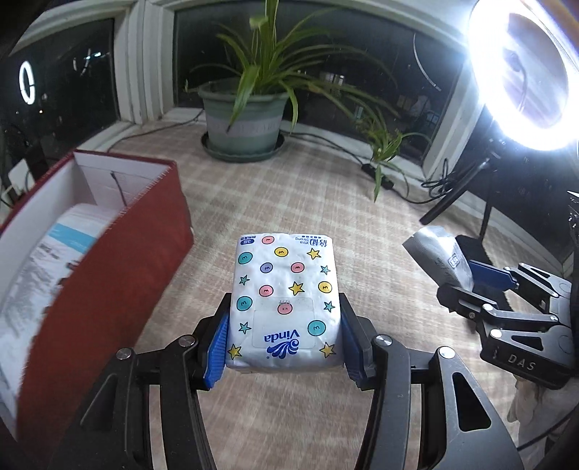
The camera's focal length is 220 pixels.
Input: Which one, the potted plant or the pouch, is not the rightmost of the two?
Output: the potted plant
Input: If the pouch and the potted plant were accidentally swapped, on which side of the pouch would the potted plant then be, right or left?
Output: right
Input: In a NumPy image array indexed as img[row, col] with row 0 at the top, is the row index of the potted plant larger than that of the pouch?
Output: no
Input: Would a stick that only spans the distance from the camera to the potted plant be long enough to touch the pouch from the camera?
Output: yes
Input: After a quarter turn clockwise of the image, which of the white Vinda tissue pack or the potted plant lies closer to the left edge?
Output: the white Vinda tissue pack
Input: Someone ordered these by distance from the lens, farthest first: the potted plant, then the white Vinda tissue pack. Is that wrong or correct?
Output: correct
